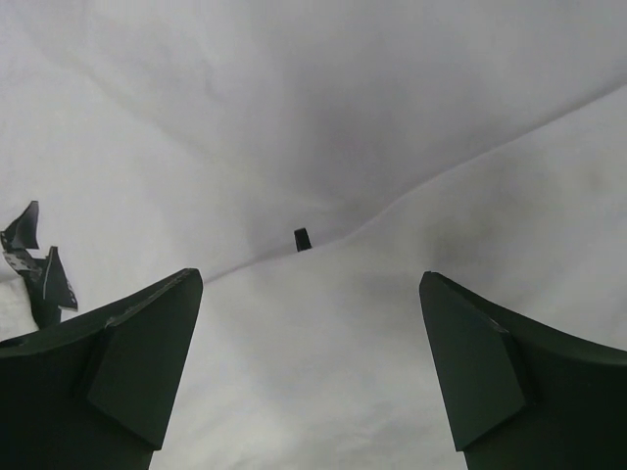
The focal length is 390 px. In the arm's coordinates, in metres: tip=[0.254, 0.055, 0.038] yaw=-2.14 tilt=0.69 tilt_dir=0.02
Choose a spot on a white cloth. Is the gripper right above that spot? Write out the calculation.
White cloth: pixel (177, 134)
Spot straight below the gripper: (334, 257)
Gap right in the picture ≈ -0.082 m
Gap up in the picture ≈ 0.052 m
Picture right, in the arm's axes = (cos(yaw), sin(yaw)) = (cos(-2.14), sin(-2.14)) = (-0.539, -0.842)
Picture up, in the arm's axes = (-sin(yaw), cos(yaw)) = (0.842, -0.539)
Move = gap right × picture right + gap up × picture up = -0.082 × (-0.539, -0.842) + 0.052 × (0.842, -0.539) = (0.088, 0.041) m
Target = tip + move = (0.254, 0.055) + (0.088, 0.041) = (0.342, 0.096) m
Length of the move = √(0.088² + 0.041²) = 0.097 m
Lined up (within 0.02 m)? 0.097 ≥ 0.02, so no
